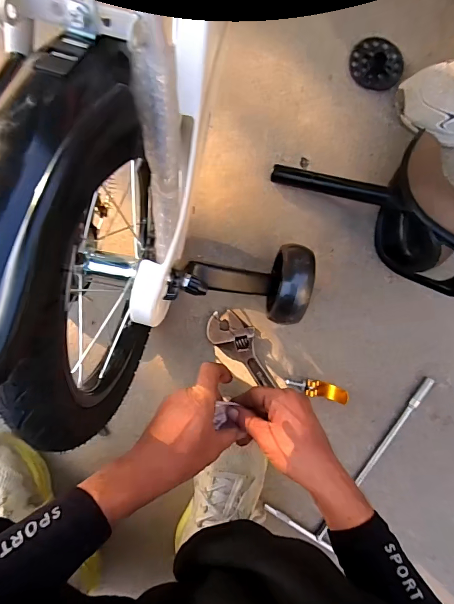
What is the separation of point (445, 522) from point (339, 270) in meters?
0.42

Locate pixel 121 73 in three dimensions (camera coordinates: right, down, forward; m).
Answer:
(-0.067, -0.145, 0.237)

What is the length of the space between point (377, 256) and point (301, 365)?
0.631 ft

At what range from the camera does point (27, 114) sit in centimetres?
19.7

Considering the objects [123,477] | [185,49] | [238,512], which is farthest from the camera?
[238,512]

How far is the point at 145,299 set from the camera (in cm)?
33.0

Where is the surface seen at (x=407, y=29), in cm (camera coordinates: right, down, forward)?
(24.9, -37.5, 51.3)

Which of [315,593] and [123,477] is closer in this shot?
[315,593]

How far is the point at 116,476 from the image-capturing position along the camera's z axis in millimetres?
330

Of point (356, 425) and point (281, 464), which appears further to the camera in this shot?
point (356, 425)

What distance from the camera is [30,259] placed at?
0.592ft

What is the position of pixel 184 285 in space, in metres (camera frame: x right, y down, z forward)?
(-0.041, -0.016, 0.358)

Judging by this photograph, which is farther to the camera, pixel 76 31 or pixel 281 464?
pixel 281 464

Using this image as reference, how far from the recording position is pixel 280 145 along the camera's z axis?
1.738 ft

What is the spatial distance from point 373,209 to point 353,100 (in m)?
0.15

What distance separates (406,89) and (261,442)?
1.576ft

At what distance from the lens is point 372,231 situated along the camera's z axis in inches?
21.02

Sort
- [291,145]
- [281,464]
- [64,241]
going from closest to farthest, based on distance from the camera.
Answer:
[64,241]
[281,464]
[291,145]

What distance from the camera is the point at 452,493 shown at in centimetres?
57.3

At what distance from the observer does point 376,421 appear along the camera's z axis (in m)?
0.56

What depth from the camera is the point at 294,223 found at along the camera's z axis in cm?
53.2

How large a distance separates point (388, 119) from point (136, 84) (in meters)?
0.42

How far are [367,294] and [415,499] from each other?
32.4 centimetres
